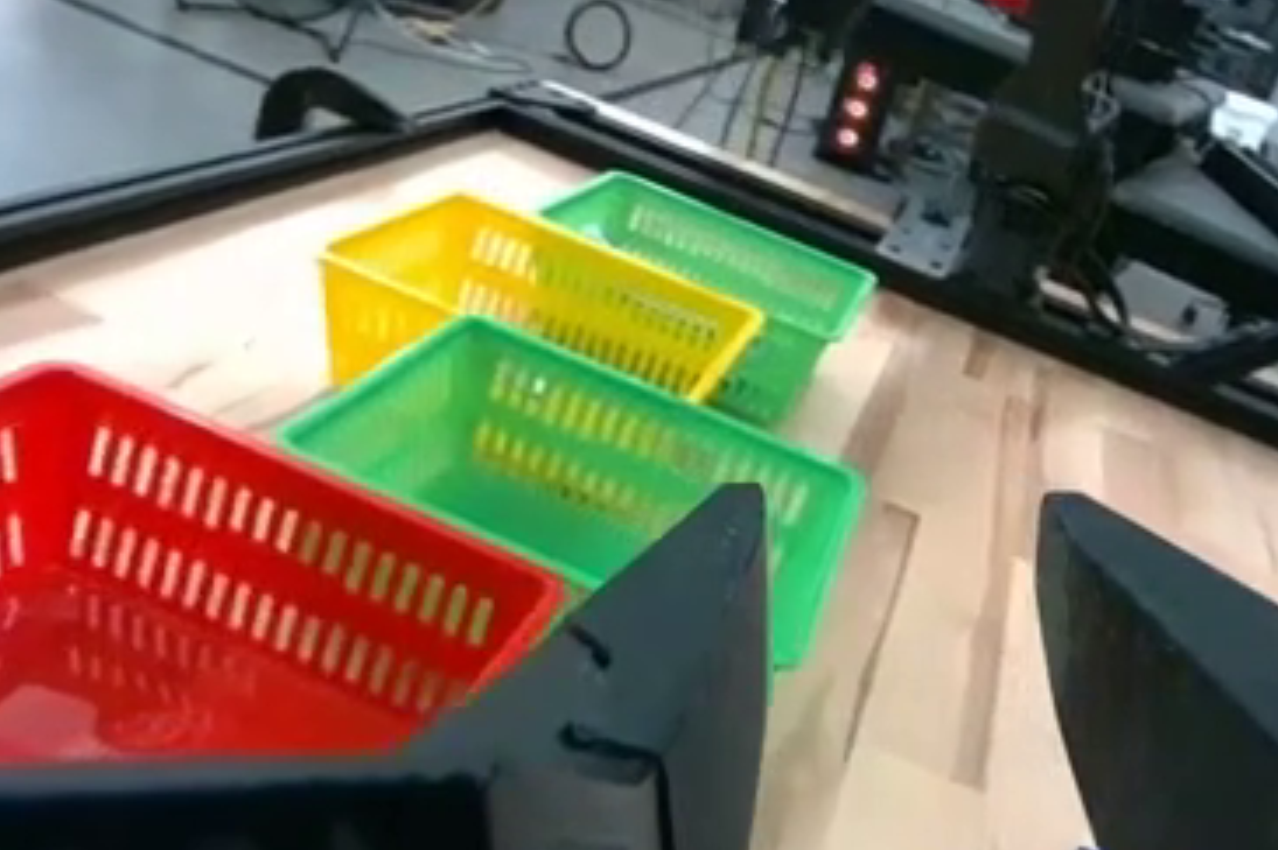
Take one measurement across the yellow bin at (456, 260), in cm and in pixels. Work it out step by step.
Actual size ≈ 19.1 cm
Edge pixels: (322, 286), (749, 307)
Size in the image = sqrt((749 - 322)^2 + (307 - 286)^2) = 428 px
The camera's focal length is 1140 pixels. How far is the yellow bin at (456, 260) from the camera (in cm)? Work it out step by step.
Distance = focal length * actual size / size in the image = 1140 * 19.1 / 428 = 50.9 cm
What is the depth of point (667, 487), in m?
0.472
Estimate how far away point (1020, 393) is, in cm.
78.9
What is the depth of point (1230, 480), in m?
0.759
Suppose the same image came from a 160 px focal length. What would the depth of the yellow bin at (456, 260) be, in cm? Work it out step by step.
Distance = focal length * actual size / size in the image = 160 * 19.1 / 428 = 7.1 cm
